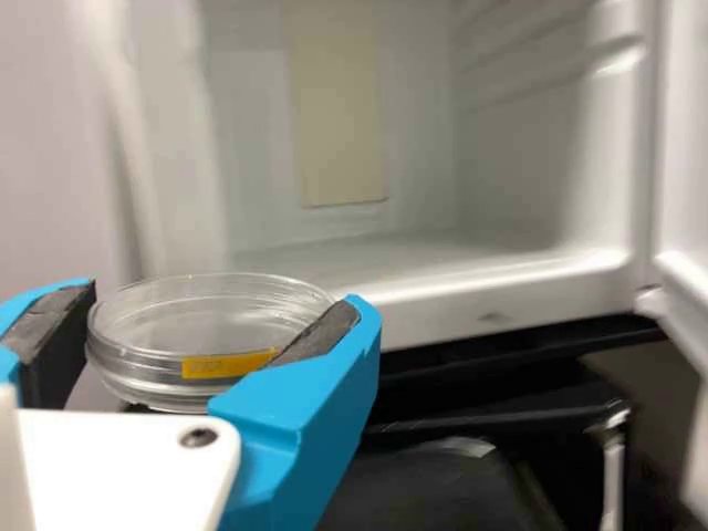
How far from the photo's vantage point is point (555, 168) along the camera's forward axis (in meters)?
0.393

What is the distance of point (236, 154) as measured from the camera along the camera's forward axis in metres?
0.521

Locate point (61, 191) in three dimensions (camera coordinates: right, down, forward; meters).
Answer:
(-0.163, -0.041, 0.280)

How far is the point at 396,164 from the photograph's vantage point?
551mm

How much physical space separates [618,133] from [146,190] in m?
0.291

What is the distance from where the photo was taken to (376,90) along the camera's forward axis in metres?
0.531

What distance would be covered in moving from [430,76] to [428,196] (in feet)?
0.415

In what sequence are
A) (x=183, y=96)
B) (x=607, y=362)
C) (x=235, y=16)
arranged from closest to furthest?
(x=183, y=96) → (x=607, y=362) → (x=235, y=16)

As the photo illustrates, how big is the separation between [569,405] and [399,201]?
0.308 metres

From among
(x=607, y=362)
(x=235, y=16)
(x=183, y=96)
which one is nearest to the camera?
(x=183, y=96)

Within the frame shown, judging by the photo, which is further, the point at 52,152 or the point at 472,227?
the point at 472,227

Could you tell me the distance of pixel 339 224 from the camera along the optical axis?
1.817 ft

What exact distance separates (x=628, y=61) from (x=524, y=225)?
6.26 inches

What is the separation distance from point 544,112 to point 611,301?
161 mm

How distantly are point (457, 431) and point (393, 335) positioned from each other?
0.067 metres

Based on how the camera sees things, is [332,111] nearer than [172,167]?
No

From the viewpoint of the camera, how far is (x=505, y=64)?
446 millimetres

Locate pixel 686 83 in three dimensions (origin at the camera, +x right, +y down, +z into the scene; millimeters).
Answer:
(190, -104, 285)

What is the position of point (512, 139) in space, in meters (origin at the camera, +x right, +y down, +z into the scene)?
(0.143, -0.112, 0.450)

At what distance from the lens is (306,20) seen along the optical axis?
0.505 meters

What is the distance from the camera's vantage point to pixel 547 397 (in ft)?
1.029

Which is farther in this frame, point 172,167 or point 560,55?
point 560,55

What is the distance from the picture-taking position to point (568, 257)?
0.356m
